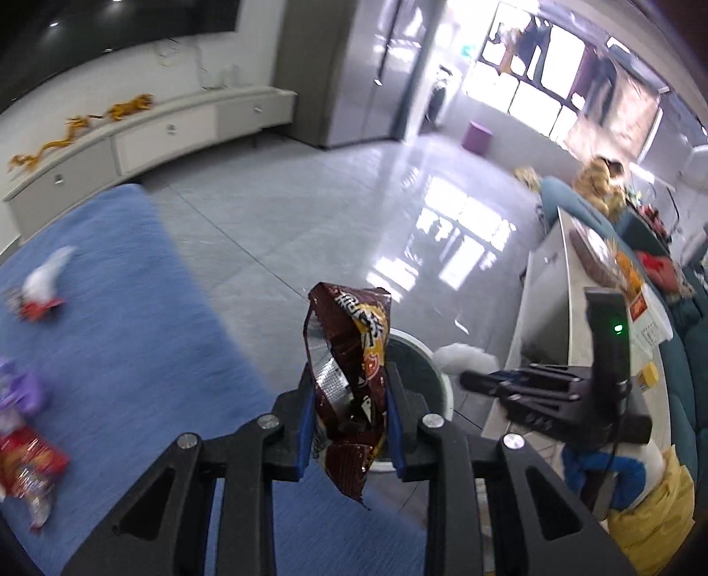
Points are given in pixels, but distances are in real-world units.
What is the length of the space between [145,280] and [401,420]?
24.5 centimetres

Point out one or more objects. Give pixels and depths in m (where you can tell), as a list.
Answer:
- red wrapper (27, 470)
- blue rug (111, 319)
- bin (436, 372)
- purple wrapper (20, 390)
- brown chip bag (348, 377): 0.111 m

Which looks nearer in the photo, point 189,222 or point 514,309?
point 189,222

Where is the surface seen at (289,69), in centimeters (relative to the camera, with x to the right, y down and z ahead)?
(-41.2, -154.3, 131.8)

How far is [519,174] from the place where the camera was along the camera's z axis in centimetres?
254.1

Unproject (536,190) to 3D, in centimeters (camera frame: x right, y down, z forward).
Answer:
(215.9, -124.6, 242.3)

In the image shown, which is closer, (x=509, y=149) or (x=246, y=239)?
(x=246, y=239)

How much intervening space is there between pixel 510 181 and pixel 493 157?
2.154ft

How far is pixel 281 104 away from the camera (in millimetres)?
1388

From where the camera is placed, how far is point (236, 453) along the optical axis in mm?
61

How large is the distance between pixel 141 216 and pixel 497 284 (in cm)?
126.8

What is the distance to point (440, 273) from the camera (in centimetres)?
105.9

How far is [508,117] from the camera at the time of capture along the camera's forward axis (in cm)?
237.2

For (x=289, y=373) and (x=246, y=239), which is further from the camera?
(x=246, y=239)

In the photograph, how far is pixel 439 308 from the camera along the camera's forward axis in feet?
3.063

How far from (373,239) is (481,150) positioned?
8.777 feet

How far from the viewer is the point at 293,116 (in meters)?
1.543

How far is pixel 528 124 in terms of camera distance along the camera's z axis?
2.318 meters
